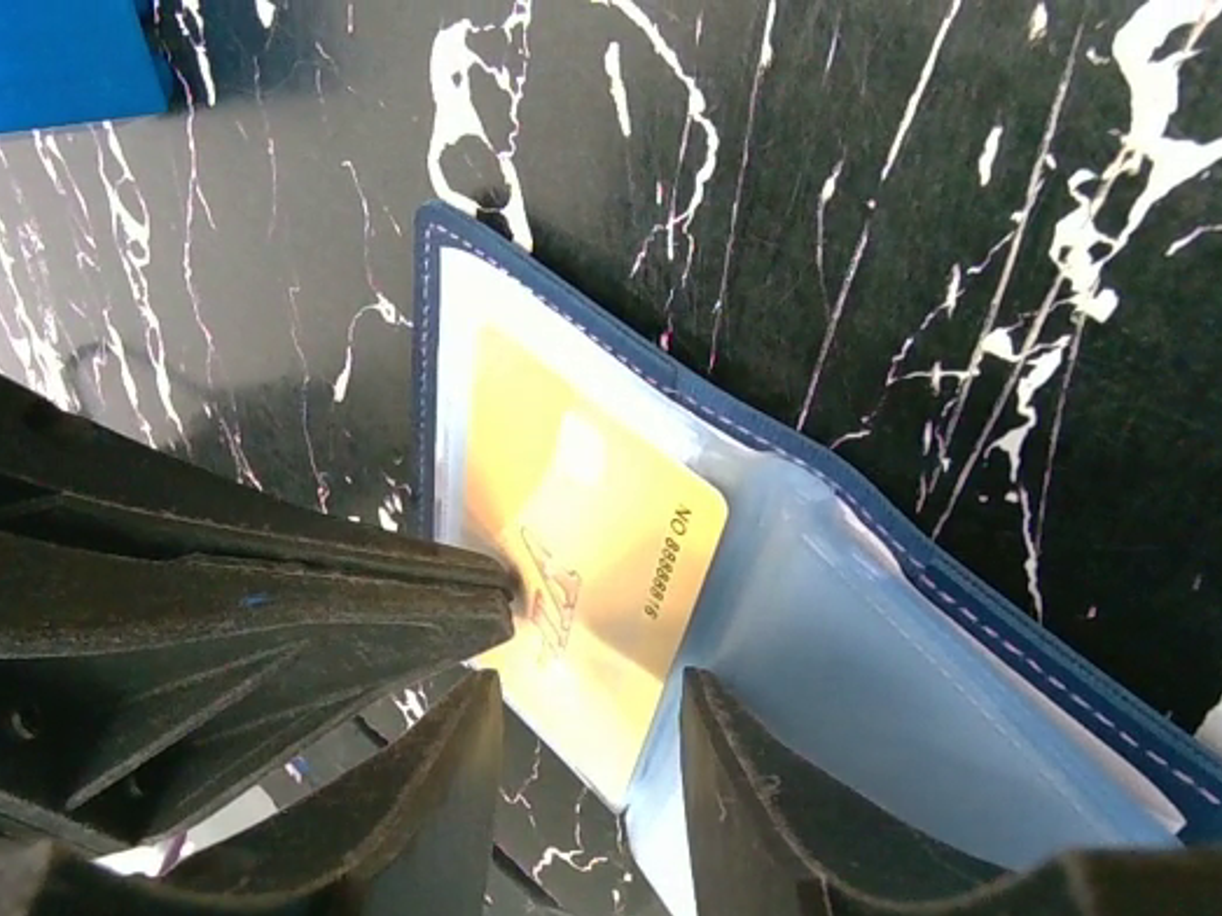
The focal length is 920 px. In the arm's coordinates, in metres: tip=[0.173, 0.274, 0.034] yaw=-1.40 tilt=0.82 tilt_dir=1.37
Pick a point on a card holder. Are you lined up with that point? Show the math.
Card holder: pixel (870, 653)
Going straight down, the gripper lands at: (637, 661)
Gap right in the image: about 0.041 m
Gap up in the image: about 0.026 m
Image right, in the arm's axes = (cos(yaw), sin(yaw)) = (cos(-1.40), sin(-1.40)) = (0.170, -0.985)
Image up, in the arm's axes = (-sin(yaw), cos(yaw)) = (0.985, 0.170)
Move = gap right * image right + gap up * image up = 0.041 * (0.170, -0.985) + 0.026 * (0.985, 0.170) = (0.033, -0.036) m
New position = tip + move = (0.173, 0.274) + (0.033, -0.036) = (0.206, 0.238) m
Length of the move = sqrt(0.033^2 + (-0.036)^2) = 0.049 m
Lined up (within 0.02 m)? 0.049 >= 0.02, so no
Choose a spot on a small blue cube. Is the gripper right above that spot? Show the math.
Small blue cube: pixel (3, 64)
Going straight down, the gripper lands at: (637, 661)
Gap right in the image: about -0.148 m
Gap up in the image: about 0.083 m
Image right, in the arm's axes = (cos(yaw), sin(yaw)) = (cos(-1.40), sin(-1.40)) = (0.170, -0.985)
Image up, in the arm's axes = (-sin(yaw), cos(yaw)) = (0.985, 0.170)
Move = gap right * image right + gap up * image up = -0.148 * (0.170, -0.985) + 0.083 * (0.985, 0.170) = (0.057, 0.160) m
New position = tip + move = (0.173, 0.274) + (0.057, 0.160) = (0.230, 0.434) m
Length of the move = sqrt(0.057^2 + 0.160^2) = 0.170 m
Lined up (within 0.02 m)? 0.170 >= 0.02, so no
